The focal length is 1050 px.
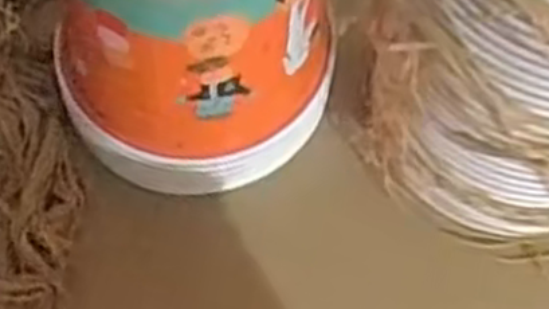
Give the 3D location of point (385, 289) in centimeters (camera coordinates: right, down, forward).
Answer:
(6.5, 7.9, 62.7)

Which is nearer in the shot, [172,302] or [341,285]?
[172,302]

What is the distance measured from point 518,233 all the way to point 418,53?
0.145 m

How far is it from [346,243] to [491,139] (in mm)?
142

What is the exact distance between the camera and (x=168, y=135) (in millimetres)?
551

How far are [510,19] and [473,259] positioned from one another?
0.727 ft

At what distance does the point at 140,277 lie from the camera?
0.576m

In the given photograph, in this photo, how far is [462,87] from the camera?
49.9 centimetres

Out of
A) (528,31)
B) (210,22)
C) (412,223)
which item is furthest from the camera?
(412,223)

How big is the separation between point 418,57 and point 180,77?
0.380 feet

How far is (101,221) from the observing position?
58.8 centimetres

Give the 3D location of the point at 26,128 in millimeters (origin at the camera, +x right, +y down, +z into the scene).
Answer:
(-145, -15, 603)

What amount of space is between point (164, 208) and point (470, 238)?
7.06 inches

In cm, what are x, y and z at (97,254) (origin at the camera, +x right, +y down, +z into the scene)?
(-9.8, 5.6, 57.9)

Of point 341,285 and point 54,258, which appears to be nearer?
point 54,258

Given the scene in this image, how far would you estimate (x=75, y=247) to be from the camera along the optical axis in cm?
57.9

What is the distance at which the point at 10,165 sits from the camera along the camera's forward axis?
595 mm

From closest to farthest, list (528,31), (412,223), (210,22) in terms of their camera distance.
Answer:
(528,31), (210,22), (412,223)

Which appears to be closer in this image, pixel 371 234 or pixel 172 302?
pixel 172 302

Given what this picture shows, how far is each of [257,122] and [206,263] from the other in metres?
0.084

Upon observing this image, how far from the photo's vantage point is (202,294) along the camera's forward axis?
0.571 meters

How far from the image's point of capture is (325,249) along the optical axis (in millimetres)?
630

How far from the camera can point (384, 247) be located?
62.9cm
